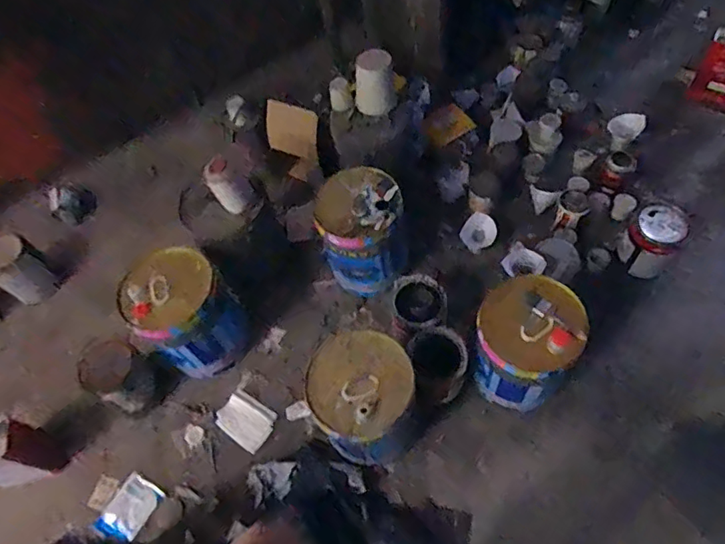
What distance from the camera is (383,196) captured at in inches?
60.00

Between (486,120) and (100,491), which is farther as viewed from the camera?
(486,120)

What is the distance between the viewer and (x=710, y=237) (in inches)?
69.12

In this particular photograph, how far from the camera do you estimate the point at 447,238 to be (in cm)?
181.3

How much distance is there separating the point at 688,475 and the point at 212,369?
4.432ft

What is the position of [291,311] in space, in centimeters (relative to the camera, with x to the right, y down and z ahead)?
(-23.2, 12.9, 172.7)

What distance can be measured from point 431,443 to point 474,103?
4.346ft

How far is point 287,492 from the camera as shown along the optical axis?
4.633 ft

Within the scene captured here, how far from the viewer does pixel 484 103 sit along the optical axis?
2057 millimetres

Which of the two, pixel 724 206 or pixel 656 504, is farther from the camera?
pixel 724 206

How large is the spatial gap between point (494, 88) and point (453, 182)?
48.1 centimetres

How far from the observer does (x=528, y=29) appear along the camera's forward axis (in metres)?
2.097

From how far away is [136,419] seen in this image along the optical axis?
1588 millimetres

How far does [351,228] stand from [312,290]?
0.326 m

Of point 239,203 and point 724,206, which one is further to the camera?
point 724,206

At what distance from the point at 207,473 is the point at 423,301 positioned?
785 mm

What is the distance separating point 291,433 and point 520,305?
29.58 inches

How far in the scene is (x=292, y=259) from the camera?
177.9cm

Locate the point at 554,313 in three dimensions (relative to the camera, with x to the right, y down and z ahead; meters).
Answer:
(0.474, 0.103, 1.258)

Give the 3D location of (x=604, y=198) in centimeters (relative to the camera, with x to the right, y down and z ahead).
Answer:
(81.4, -24.9, 170.9)

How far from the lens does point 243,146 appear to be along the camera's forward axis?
1.927 meters

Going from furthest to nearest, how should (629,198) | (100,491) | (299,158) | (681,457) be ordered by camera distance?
(299,158) > (629,198) > (100,491) > (681,457)

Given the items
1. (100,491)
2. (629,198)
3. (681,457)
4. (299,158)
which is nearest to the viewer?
(681,457)
